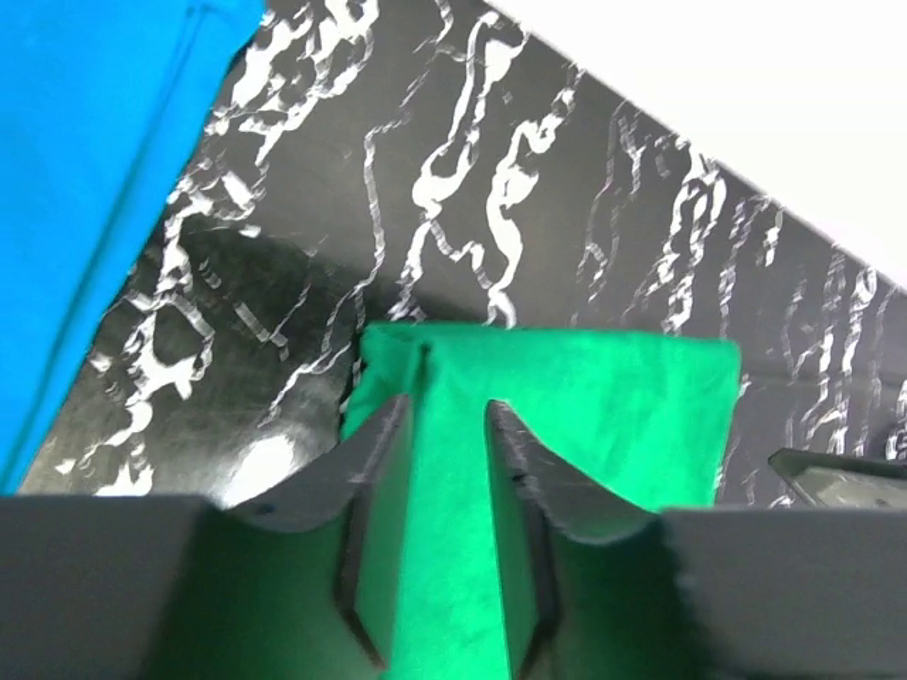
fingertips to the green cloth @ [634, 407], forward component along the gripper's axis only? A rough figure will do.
3 inches
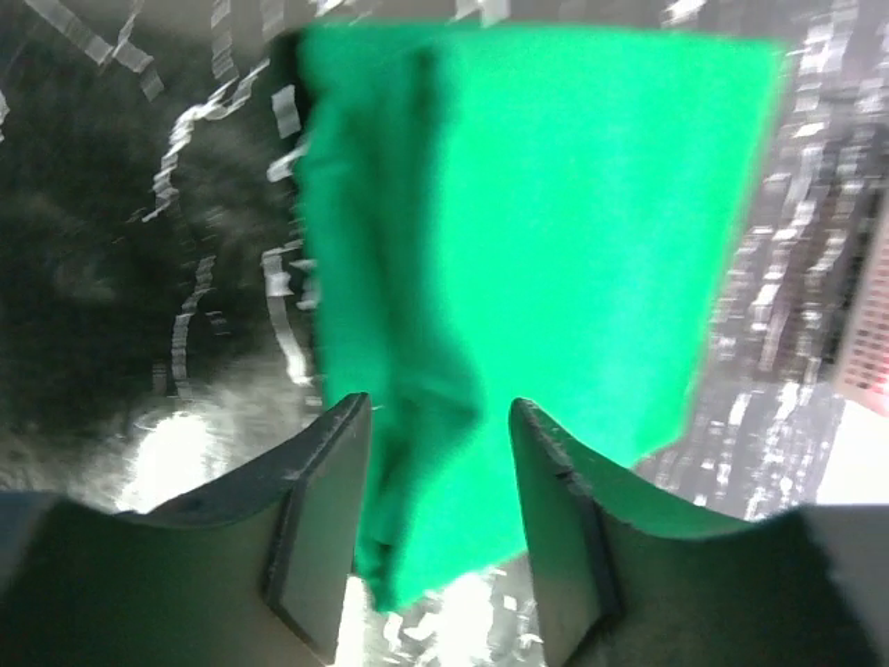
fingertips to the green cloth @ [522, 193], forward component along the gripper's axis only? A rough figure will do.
2 inches
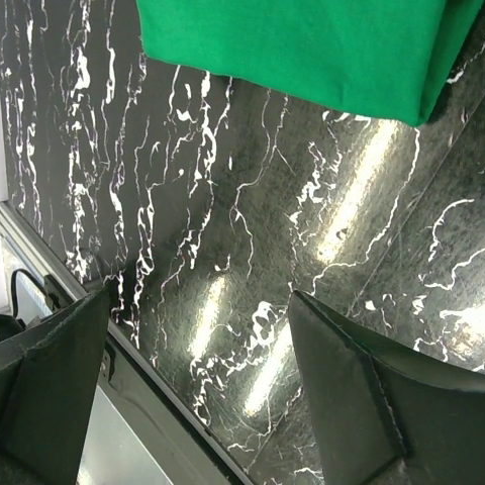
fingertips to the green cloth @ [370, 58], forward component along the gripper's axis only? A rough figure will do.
5 inches
